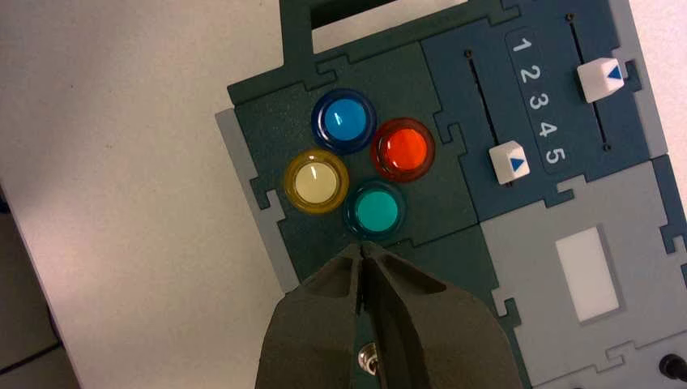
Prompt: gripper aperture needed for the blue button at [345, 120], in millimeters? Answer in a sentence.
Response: The span of the blue button at [345, 120] from edge to edge is 32 millimeters.

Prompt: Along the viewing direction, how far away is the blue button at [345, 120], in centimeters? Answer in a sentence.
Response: The distance between the lens and the blue button at [345, 120] is 16.6 centimeters.

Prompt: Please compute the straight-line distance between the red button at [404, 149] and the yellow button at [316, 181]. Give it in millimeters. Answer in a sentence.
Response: The distance from the red button at [404, 149] to the yellow button at [316, 181] is 46 millimeters.

